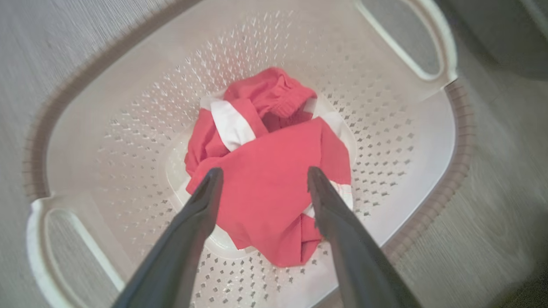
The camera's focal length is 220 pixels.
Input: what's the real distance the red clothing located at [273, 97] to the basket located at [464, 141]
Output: 153 millimeters.
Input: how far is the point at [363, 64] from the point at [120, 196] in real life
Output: 267 millimeters.
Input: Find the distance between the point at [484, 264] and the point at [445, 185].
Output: 271 millimeters.
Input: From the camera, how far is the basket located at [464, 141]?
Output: 149 millimeters.
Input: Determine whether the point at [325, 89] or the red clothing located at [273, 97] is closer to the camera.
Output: The red clothing located at [273, 97].
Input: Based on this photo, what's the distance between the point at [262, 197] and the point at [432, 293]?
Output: 289 millimeters.
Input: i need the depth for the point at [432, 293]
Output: 289 millimeters.
